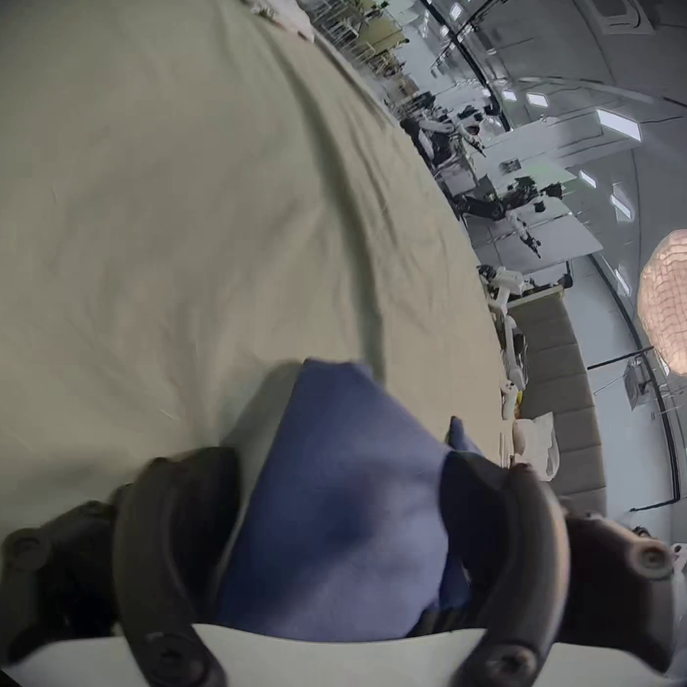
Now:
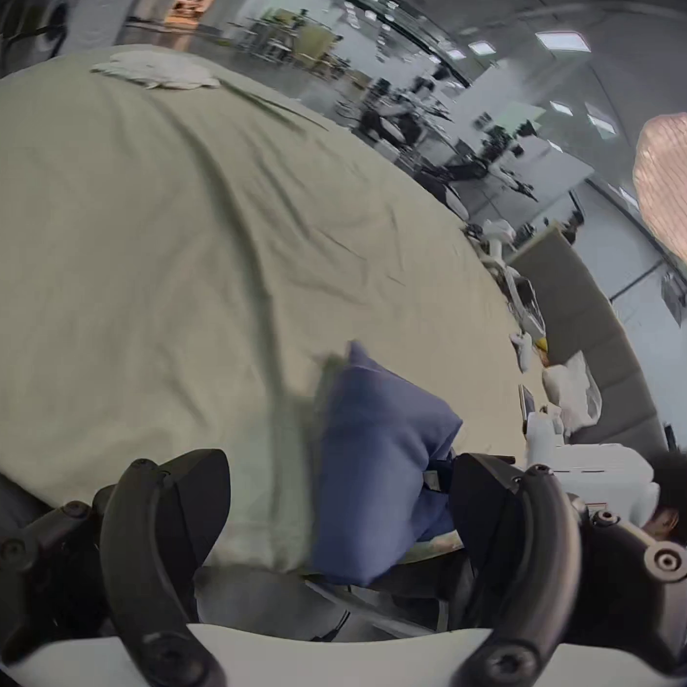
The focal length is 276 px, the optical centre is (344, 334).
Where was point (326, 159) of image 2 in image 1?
[399, 162]
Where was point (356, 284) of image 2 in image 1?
[426, 313]
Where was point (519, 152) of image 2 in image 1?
[540, 208]
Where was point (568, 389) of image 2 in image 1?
[532, 444]
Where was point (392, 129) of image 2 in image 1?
[427, 144]
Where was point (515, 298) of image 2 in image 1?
[509, 348]
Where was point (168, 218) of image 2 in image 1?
[277, 166]
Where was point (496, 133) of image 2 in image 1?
[525, 183]
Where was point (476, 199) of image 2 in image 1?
[481, 235]
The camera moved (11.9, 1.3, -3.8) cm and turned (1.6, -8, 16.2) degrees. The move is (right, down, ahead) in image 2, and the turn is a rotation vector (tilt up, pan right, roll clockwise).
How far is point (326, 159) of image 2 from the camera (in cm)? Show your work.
Same point in image 1: (399, 162)
Lens distortion: too large to triangulate
Depth by eye ≈ 52.6 cm
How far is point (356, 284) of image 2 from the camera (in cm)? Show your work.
Same point in image 1: (426, 313)
Lens distortion: small
Corrected for the turn = (426, 313) rotated by (-1.6, 8, -16.2) degrees = (461, 291)
Disparity in x = 461 - 356 = 105 px
Pixels from centre = 461 - 344 = 117 px
Depth = (focal length × move right - pixels from centre × move ahead) / disparity = (276 × 11.9 - 117 × (-3.8)) / 105 = (3284.4 - (-444.6)) / 105 = 3729 / 105 = 35.5 cm
